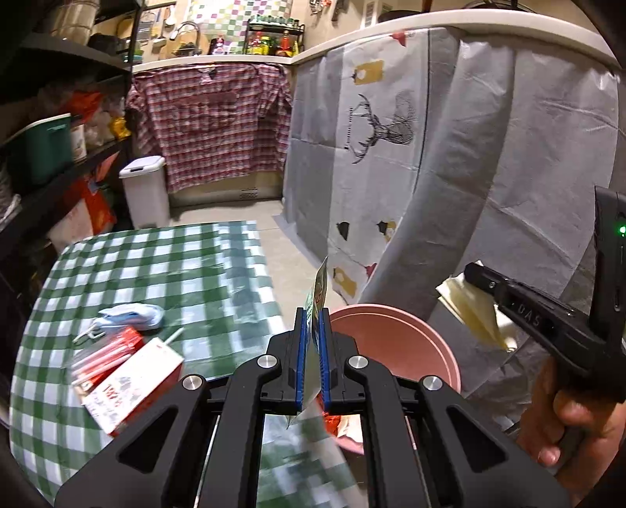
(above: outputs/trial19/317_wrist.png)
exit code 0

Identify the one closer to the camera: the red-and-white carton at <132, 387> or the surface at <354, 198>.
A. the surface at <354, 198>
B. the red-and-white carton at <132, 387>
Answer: B. the red-and-white carton at <132, 387>
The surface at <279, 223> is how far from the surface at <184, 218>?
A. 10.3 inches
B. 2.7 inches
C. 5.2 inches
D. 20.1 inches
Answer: D. 20.1 inches
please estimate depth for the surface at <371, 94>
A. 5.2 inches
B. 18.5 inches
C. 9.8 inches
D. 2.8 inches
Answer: B. 18.5 inches
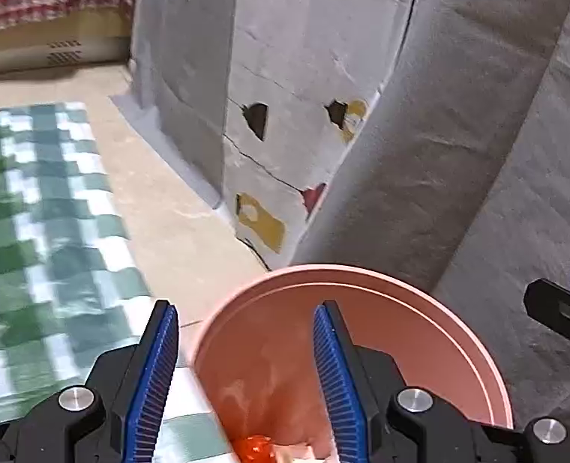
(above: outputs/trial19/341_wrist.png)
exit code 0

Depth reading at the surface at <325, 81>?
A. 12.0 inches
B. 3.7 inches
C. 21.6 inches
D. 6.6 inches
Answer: C. 21.6 inches
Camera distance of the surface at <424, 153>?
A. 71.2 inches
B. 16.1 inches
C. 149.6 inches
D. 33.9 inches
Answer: B. 16.1 inches
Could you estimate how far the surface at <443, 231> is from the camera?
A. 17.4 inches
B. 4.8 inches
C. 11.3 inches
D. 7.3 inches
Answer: A. 17.4 inches
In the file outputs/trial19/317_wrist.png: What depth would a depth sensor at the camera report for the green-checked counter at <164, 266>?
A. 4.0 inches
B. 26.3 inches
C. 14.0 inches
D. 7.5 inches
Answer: C. 14.0 inches
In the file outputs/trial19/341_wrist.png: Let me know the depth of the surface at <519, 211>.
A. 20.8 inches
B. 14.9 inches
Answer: B. 14.9 inches
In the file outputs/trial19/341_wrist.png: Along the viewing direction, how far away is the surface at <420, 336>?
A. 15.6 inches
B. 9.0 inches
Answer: A. 15.6 inches
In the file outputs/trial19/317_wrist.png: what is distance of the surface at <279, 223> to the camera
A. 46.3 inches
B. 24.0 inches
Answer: A. 46.3 inches
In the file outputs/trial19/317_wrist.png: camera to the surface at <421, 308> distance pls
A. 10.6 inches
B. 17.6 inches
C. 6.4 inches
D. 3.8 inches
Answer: B. 17.6 inches
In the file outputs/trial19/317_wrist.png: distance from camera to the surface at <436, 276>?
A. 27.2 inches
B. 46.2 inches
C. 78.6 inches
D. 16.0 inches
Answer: D. 16.0 inches
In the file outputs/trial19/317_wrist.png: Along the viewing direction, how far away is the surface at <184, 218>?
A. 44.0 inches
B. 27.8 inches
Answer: A. 44.0 inches
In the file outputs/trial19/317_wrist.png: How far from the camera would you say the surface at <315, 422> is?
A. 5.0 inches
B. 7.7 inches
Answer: B. 7.7 inches
